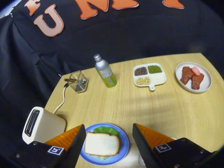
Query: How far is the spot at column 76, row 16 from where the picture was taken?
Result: 42.9 cm
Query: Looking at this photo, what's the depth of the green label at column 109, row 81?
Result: 48.0 cm
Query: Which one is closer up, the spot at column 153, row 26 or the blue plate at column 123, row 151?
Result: the blue plate at column 123, row 151
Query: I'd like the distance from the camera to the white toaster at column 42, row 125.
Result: 28.2 cm
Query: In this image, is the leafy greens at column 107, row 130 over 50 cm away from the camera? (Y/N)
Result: N
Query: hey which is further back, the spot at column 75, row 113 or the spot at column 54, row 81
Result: the spot at column 54, row 81
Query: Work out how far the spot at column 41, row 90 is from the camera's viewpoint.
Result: 85.3 cm
